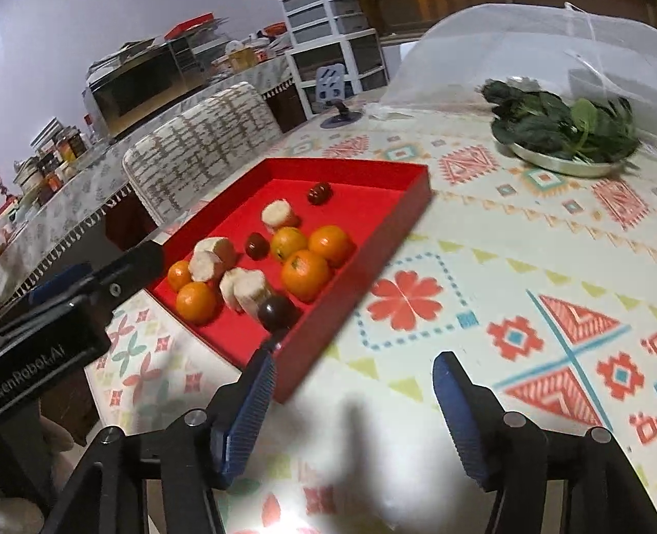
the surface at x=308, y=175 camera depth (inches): 14.9
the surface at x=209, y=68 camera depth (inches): 51.2
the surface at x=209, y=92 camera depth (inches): 46.5
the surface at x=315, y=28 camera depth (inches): 47.5
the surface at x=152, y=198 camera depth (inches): 23.5
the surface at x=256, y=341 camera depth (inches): 8.9
